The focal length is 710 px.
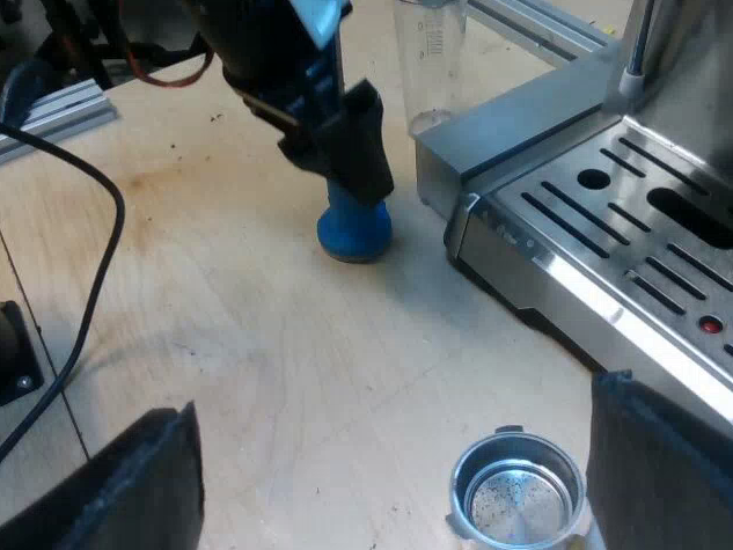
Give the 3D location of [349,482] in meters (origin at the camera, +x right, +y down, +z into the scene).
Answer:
(-0.009, 0.107, 0.364)

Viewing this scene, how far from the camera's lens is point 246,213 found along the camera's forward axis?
1.676 feet

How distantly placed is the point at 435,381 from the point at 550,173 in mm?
144

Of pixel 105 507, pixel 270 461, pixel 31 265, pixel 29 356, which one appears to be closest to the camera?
pixel 105 507

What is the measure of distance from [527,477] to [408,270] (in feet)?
0.55

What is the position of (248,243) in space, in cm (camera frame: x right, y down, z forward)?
(-8.1, -2.2, 49.0)

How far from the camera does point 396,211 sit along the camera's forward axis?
0.50m

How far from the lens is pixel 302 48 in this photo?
0.34 meters

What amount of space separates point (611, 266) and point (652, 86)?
0.13 metres

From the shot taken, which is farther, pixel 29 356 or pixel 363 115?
pixel 29 356

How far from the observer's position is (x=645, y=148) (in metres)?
0.43

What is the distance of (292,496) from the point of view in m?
0.36

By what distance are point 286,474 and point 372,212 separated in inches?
6.76

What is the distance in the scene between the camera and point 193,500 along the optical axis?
4.17 inches

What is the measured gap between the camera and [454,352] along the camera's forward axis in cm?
41.3

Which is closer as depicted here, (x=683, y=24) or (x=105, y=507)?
(x=105, y=507)

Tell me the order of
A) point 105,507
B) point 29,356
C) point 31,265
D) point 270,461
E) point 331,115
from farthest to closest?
1. point 31,265
2. point 29,356
3. point 270,461
4. point 331,115
5. point 105,507

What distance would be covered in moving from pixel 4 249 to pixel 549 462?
39.8cm

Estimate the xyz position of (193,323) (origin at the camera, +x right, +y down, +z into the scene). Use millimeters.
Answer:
(-108, 31, 445)

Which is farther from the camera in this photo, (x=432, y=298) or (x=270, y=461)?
(x=432, y=298)

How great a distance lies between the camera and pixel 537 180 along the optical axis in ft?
1.39

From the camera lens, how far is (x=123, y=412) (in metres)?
0.41

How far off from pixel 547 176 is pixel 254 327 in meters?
0.20
